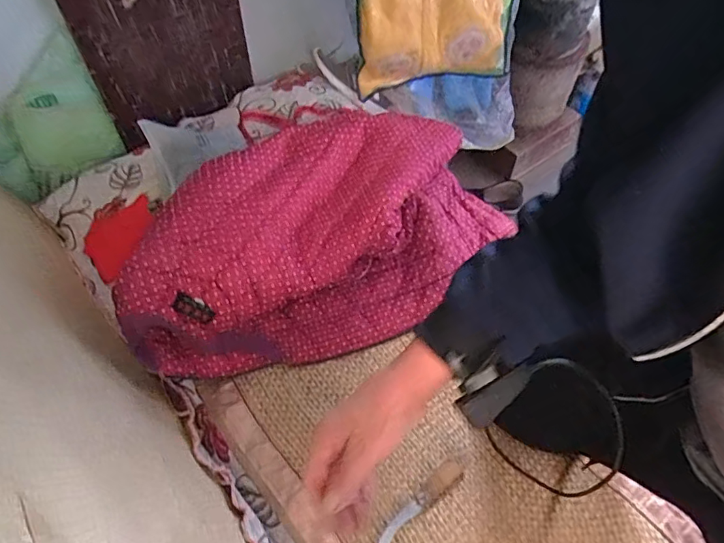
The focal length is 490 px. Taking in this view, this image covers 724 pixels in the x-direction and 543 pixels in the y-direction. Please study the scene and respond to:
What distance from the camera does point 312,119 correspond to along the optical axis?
0.96m

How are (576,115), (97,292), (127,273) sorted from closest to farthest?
(127,273) → (97,292) → (576,115)

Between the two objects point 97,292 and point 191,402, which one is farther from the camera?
point 97,292

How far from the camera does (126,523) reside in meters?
0.41

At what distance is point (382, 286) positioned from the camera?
76.1 cm

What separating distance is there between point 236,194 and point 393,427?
427mm

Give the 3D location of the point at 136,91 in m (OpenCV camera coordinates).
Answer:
(-0.428, -0.340, 0.929)

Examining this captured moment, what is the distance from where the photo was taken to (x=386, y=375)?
414 mm

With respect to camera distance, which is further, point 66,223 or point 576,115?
point 576,115

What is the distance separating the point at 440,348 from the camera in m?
0.41

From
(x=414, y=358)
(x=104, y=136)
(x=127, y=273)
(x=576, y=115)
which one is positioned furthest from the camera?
(x=576, y=115)

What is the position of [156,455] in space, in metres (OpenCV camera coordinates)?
(-0.235, 0.210, 0.553)

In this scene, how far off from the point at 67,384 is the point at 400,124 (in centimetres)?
63.0

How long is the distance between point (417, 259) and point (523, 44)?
2.095 feet

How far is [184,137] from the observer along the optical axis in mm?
785

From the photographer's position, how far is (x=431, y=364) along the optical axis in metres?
0.41

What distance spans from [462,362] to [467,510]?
32.4 cm

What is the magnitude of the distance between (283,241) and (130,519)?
0.38m

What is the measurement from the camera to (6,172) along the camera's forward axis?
2.729ft

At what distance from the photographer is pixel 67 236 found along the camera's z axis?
854 mm

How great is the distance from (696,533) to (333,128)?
0.76 metres

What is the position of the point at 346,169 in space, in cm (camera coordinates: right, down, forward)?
(-2.4, -16.2, 78.8)
